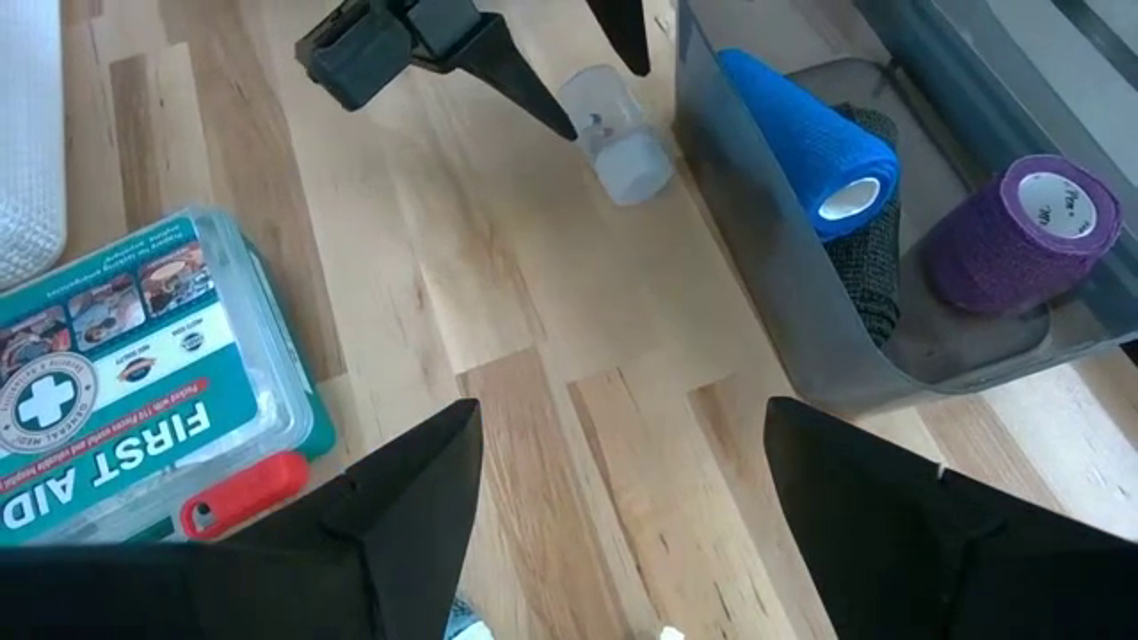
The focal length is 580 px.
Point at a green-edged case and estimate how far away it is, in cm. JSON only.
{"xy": [139, 384], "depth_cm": 20.6}
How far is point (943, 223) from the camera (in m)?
0.25
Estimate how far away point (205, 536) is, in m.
0.20
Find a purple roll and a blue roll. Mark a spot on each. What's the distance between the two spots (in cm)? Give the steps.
Purple roll: at (1025, 232), depth ≈ 21.1 cm
Blue roll: at (811, 146), depth ≈ 20.7 cm
Gap in the image plane ≈ 8.5 cm
Depth gap = 21.1 − 20.7 = 0.4 cm
Straight-line distance = √(gap in the image plane² + depth gap²) = √(8.5² + 0.4²) = 8.5 cm
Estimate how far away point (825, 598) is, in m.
0.09
